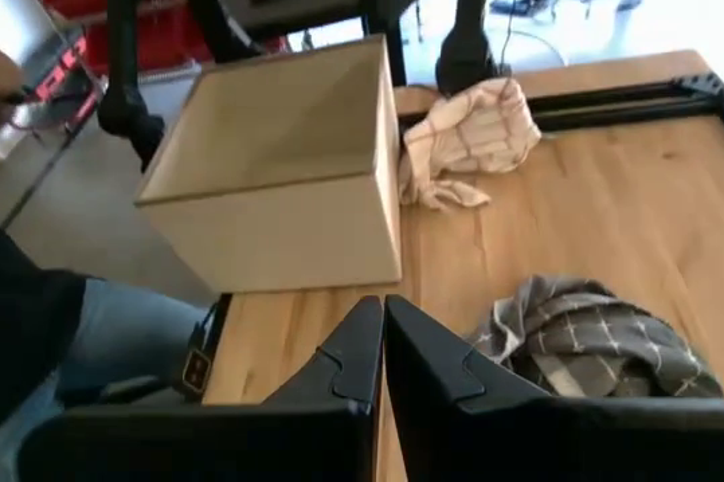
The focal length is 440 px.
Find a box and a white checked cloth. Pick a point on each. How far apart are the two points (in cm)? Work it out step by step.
Box: at (267, 195), depth ≈ 47.3 cm
White checked cloth: at (476, 134), depth ≈ 65.2 cm
Difference across the image ≈ 30.3 cm
Depth difference = 65.2 − 47.3 = 17.9 cm
Total distance = √(difference across the image² + depth difference²) = √(30.3² + 17.9²) = 35.2 cm
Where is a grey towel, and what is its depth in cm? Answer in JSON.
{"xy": [566, 334], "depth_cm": 43.7}
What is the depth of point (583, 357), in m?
0.41
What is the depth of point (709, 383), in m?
0.37
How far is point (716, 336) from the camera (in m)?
0.46
